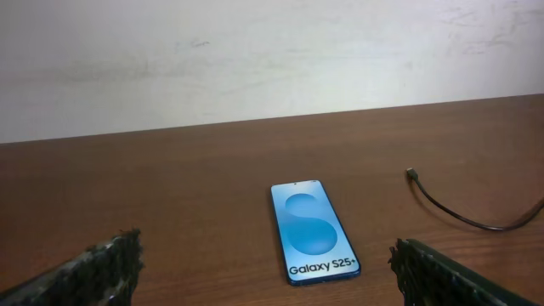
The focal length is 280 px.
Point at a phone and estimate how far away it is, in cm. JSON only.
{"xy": [320, 257], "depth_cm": 29.5}
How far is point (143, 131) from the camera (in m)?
0.605
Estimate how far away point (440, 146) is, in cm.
48.5
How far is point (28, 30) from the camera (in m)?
0.501
